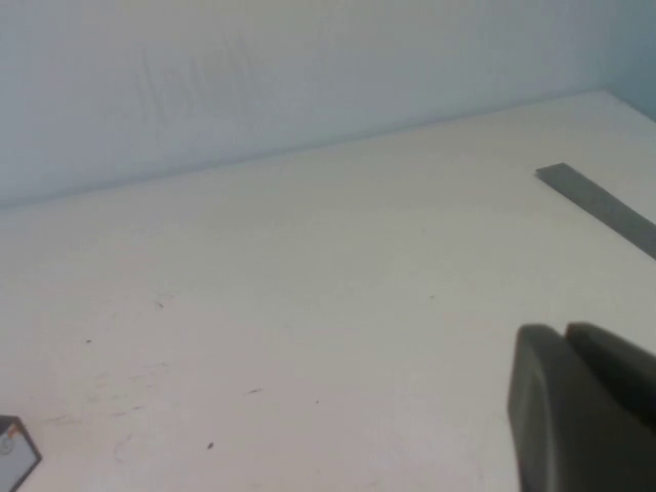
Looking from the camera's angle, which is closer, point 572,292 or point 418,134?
point 572,292

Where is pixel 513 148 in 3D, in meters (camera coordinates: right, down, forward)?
(0.199, -0.118, 0.665)

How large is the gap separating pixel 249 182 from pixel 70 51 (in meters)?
0.238

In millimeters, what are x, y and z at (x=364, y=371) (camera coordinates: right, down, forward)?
(25, 72, 400)

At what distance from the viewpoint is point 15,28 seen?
66.5cm

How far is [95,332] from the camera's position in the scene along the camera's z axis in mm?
512

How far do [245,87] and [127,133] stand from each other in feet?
0.502

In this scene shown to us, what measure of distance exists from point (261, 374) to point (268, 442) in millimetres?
63

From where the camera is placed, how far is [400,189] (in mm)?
633

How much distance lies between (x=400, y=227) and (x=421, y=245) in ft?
0.142

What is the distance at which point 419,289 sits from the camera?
467 mm

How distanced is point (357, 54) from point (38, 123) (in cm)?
37.7

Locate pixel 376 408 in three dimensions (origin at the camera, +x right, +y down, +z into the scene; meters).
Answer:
(0.030, 0.088, 0.369)

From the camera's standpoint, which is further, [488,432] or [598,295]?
[598,295]

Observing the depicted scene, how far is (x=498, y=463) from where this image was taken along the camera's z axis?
1.042 ft

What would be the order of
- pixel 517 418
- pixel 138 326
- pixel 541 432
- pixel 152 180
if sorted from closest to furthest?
pixel 541 432, pixel 517 418, pixel 138 326, pixel 152 180

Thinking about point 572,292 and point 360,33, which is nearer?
point 572,292

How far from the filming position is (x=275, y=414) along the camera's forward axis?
0.382 meters

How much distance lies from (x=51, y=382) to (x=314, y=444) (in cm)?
22.3

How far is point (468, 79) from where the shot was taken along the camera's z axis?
2.397ft

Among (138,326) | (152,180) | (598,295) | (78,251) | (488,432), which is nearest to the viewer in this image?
(488,432)

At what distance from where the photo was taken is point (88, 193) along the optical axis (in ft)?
2.620

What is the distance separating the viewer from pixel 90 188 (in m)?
0.786
